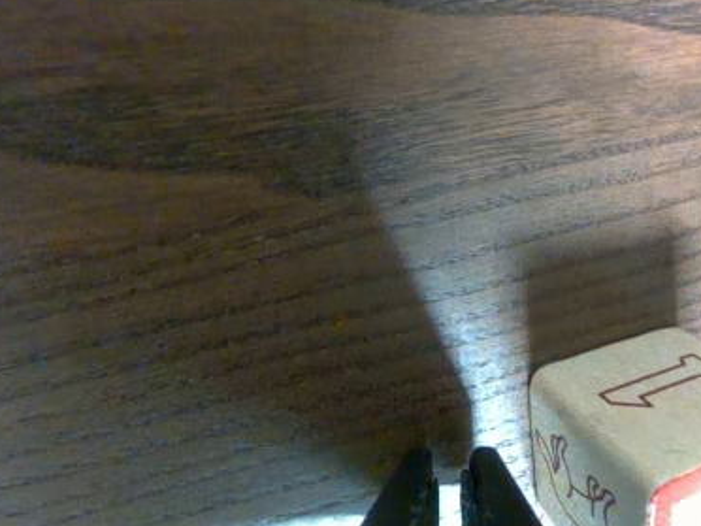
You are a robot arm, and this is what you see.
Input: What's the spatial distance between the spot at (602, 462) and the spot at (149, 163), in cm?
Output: 6.7 centimeters
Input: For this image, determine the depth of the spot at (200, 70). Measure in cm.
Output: 7.0 centimeters
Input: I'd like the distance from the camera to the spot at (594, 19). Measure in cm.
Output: 7.9 centimeters
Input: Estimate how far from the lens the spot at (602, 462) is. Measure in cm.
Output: 7.7 centimeters
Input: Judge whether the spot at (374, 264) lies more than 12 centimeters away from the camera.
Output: no
